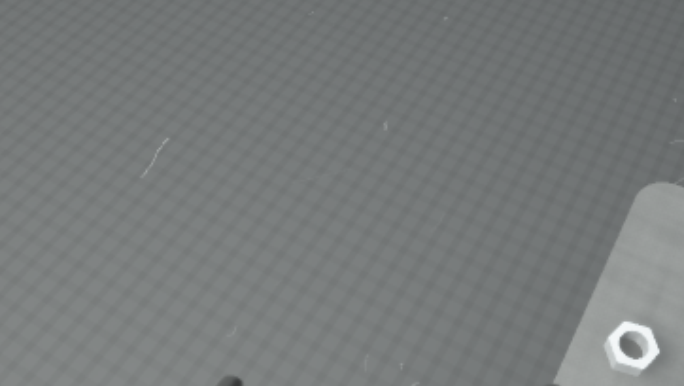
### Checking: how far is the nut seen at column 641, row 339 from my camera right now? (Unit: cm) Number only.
23.1

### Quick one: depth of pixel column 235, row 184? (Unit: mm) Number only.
297

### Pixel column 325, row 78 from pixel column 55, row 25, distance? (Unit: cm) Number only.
14.3

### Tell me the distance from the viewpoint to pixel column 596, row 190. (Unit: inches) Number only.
10.7

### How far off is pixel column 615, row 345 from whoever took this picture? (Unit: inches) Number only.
8.9

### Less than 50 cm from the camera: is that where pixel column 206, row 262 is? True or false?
true

